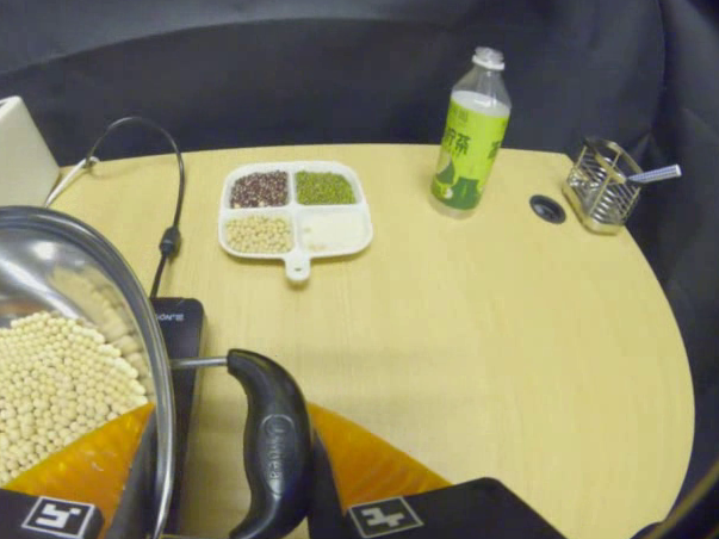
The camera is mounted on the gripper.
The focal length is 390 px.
deeper of the green-labelled bottle at pixel 470,135 and pixel 365,141	Pixel 365,141.
camera-to-pixel 544,297 distance	383 mm.
depth reading for pixel 231,255	367 mm.
pixel 279,84 depth	512 mm.
